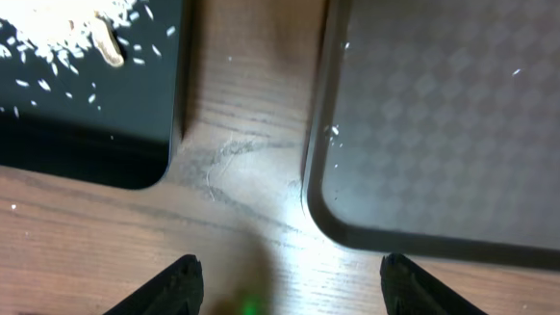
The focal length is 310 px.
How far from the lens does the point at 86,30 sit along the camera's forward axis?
0.197 metres

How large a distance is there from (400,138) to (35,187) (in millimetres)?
274

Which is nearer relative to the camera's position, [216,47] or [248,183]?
[216,47]

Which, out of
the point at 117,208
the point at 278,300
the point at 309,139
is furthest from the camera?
the point at 278,300

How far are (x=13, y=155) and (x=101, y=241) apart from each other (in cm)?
9.3

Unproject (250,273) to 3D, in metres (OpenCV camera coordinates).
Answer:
(-0.024, 0.096, 0.261)

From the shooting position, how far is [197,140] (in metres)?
0.223

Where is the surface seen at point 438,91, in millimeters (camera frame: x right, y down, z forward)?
(103, -43, 199)

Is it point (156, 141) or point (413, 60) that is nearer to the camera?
point (413, 60)

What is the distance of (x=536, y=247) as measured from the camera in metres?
0.236

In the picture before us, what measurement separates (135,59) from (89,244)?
0.158 metres

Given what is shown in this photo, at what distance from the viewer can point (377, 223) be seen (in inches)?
9.28

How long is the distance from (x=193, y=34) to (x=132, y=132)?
0.263 ft

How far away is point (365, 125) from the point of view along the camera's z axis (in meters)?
0.210

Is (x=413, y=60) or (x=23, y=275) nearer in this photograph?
(x=413, y=60)

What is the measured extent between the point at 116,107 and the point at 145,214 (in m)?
0.085

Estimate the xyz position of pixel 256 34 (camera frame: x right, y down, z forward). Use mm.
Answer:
(-15, -77, 196)

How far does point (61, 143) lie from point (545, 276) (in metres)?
0.387

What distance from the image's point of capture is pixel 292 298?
0.268 m

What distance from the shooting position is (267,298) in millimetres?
269

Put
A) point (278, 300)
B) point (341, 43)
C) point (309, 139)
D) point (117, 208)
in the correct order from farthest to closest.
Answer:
point (278, 300) → point (117, 208) → point (309, 139) → point (341, 43)

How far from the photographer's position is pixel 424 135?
21.0 centimetres

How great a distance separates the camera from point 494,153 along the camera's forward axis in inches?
8.34
